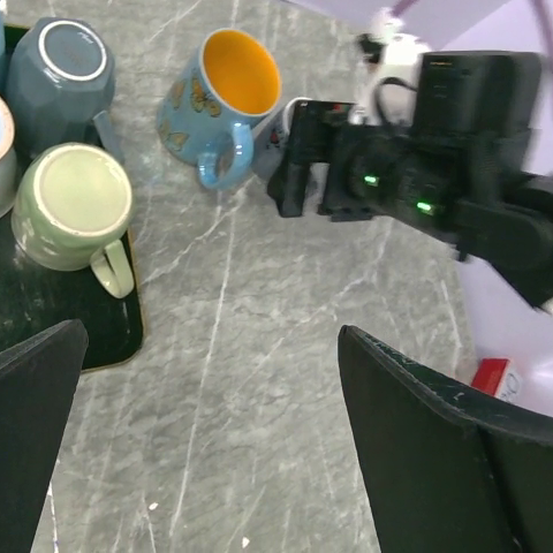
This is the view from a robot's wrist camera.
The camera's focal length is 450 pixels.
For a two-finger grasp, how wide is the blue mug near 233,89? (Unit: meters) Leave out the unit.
0.08

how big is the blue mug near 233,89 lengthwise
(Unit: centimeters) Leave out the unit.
13

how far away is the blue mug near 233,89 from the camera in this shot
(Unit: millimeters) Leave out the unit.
448

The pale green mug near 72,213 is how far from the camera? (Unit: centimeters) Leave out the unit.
33

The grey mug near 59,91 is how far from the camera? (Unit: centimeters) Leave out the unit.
32

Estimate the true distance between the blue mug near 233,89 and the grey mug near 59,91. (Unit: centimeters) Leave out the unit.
19

